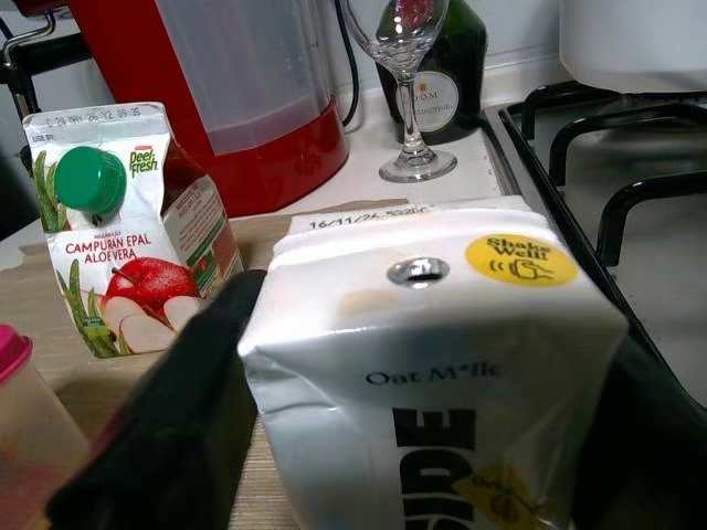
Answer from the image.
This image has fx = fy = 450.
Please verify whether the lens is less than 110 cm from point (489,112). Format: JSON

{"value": true}

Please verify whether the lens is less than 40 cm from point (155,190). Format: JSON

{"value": true}

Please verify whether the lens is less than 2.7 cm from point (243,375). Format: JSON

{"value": false}

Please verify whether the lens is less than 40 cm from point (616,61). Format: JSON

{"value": true}

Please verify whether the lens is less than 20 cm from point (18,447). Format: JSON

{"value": true}

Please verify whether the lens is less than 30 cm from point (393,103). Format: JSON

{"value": false}

